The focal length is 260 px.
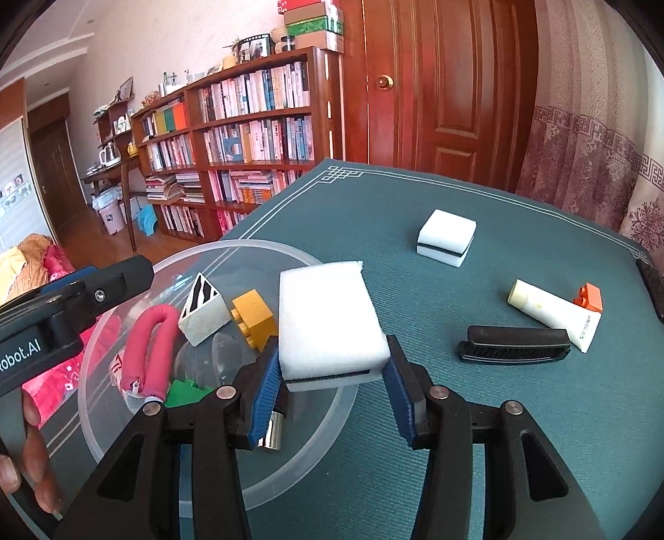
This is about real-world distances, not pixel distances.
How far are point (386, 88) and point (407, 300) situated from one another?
1.024 meters

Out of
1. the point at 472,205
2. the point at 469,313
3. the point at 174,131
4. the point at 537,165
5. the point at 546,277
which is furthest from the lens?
the point at 174,131

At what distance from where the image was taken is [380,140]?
102.5 cm

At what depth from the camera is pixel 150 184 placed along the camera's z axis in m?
1.578

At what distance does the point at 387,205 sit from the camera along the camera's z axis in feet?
1.127

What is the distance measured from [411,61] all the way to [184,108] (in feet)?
4.210

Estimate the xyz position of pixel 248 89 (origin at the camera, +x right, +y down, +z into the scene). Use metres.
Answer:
(-0.393, -0.858, 0.971)

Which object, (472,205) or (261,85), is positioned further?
(261,85)

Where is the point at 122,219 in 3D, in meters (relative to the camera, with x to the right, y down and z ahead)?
(-2.284, -0.569, 2.129)

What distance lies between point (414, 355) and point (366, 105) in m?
1.104

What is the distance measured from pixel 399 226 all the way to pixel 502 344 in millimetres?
194

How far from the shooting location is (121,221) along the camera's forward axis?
2.103 meters

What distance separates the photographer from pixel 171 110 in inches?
48.35

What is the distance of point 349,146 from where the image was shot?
1.118m

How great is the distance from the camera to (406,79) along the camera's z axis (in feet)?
2.647

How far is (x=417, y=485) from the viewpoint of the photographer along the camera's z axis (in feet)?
0.331

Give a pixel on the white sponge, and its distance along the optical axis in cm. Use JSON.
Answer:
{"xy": [328, 323], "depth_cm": 11.1}

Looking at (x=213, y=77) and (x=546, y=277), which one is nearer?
(x=546, y=277)
